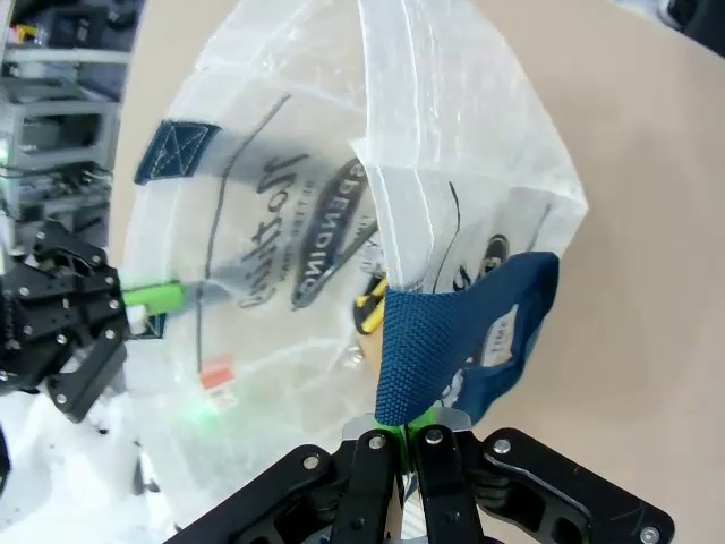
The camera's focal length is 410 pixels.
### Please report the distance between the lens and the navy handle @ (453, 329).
104 millimeters

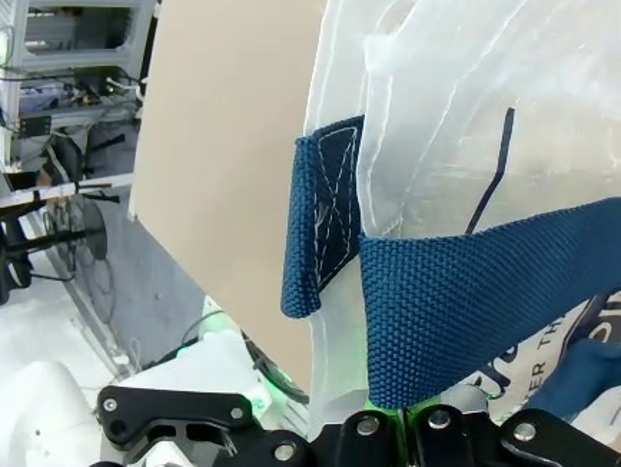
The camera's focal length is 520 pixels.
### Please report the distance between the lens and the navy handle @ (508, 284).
106 millimeters

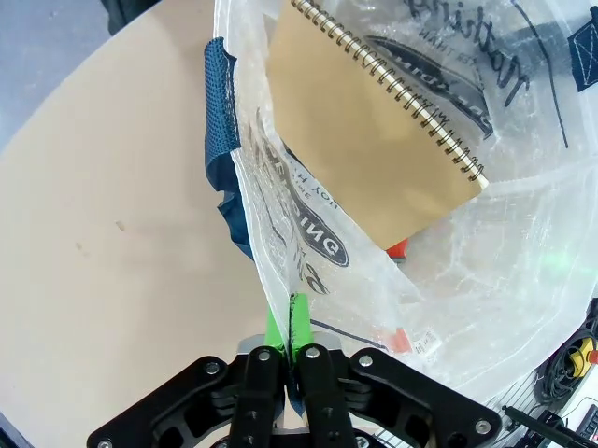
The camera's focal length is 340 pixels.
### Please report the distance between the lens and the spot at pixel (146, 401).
80 millimeters

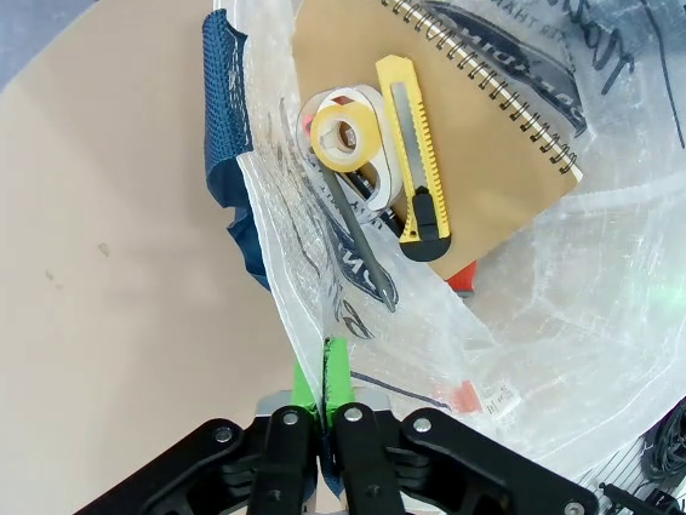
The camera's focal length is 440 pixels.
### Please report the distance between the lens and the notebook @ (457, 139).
258 millimeters

